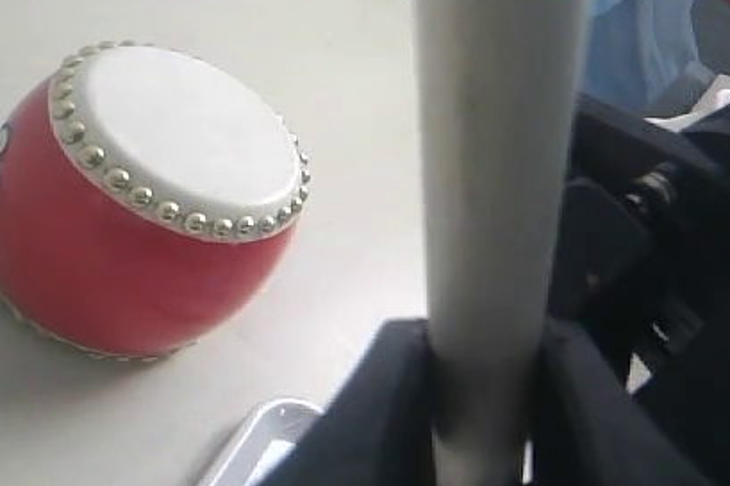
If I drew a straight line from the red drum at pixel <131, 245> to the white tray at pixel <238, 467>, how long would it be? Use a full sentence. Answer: The straight-line distance between the red drum at pixel <131, 245> and the white tray at pixel <238, 467> is 12.3 cm.
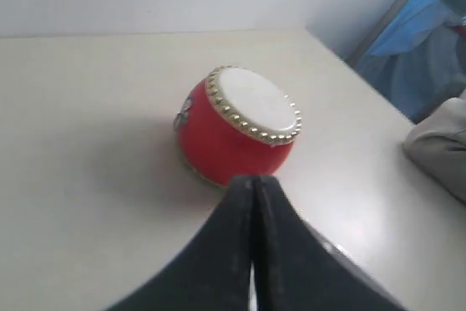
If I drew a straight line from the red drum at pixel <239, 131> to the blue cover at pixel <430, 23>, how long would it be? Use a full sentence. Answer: The straight-line distance between the red drum at pixel <239, 131> and the blue cover at pixel <430, 23> is 183.0 cm.
